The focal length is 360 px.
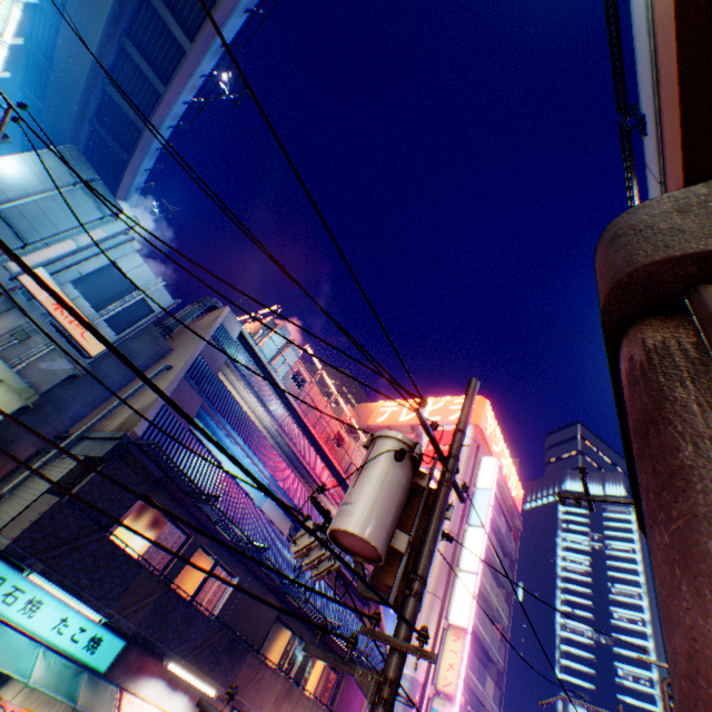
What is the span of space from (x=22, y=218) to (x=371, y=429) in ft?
104

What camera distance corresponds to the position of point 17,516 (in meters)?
8.34

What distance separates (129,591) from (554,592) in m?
79.5

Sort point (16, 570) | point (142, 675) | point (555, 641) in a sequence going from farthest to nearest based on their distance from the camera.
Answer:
point (555, 641) > point (142, 675) > point (16, 570)

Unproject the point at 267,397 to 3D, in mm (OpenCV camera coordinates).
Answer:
(-4709, 2221, 18953)

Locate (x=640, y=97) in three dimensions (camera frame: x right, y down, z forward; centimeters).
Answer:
(389, -354, 487)

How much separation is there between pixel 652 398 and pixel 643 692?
78518 mm

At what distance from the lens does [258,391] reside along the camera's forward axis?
59.8 ft

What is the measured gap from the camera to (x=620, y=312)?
3.23 m

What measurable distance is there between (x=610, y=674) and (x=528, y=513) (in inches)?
1116

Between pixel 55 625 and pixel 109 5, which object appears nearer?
pixel 55 625

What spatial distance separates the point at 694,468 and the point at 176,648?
12534 millimetres

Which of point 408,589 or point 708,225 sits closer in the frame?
point 708,225

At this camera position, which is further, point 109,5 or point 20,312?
point 109,5

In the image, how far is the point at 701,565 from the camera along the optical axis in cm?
165

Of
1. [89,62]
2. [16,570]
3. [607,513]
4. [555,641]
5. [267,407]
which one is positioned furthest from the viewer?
[607,513]

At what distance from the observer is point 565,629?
2375 inches

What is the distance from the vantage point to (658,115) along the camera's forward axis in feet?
13.6

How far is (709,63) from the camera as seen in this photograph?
3.07 m

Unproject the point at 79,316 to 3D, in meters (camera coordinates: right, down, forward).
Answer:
(-1.63, -0.23, 2.10)

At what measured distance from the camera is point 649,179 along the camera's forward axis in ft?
17.1

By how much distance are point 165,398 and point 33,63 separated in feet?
123

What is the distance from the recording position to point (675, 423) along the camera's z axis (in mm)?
2219
